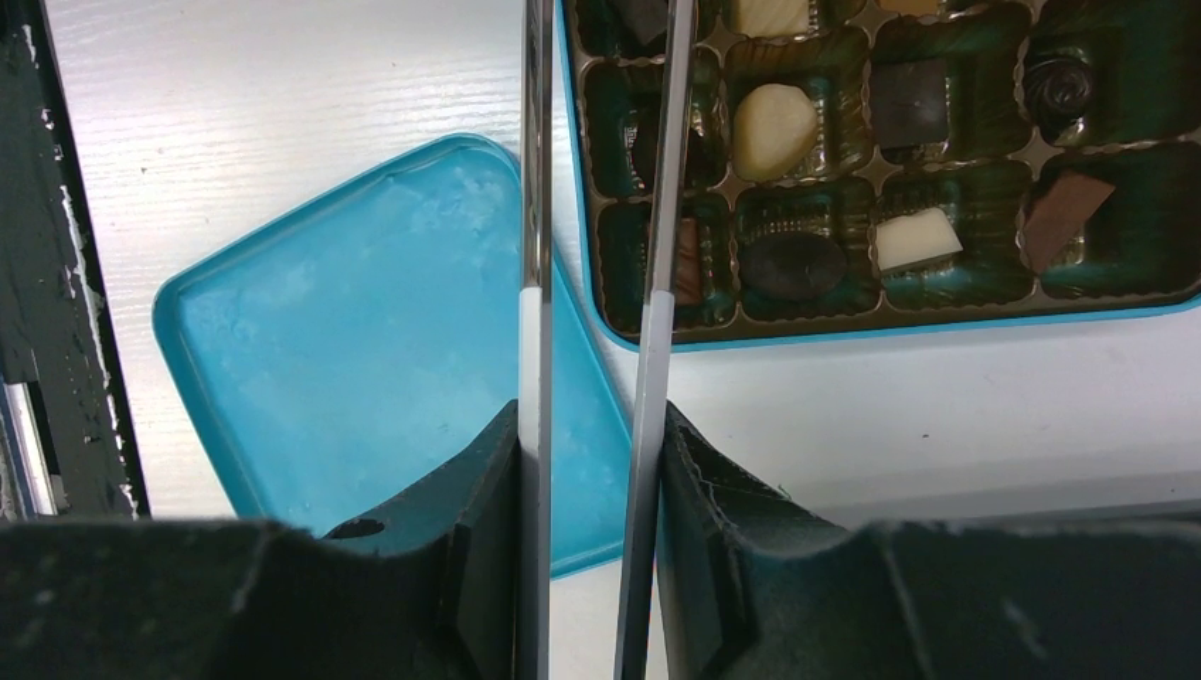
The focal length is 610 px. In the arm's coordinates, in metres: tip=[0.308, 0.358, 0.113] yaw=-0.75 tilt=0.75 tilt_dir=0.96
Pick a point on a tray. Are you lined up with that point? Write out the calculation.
Tray: pixel (336, 329)
Going straight down, the gripper lands at: (626, 346)
Error right in the image ≈ -0.129 m
Error up in the image ≈ 0.005 m
Image right, in the arm's axes = (cos(yaw), sin(yaw)) = (cos(-0.75), sin(-0.75)) = (0.732, -0.682)
Image up, in the arm's axes = (-sin(yaw), cos(yaw)) = (0.682, 0.732)
Move = error right × image right + error up × image up = -0.129 × (0.732, -0.682) + 0.005 × (0.682, 0.732) = (-0.091, 0.092) m
Goal = tip + move = (0.308, 0.358) + (-0.091, 0.092) = (0.217, 0.450) m
Distance to move = √((-0.091)² + 0.092²) = 0.129 m
Lined up (within 0.02 m)? 0.129 ≥ 0.02, so no
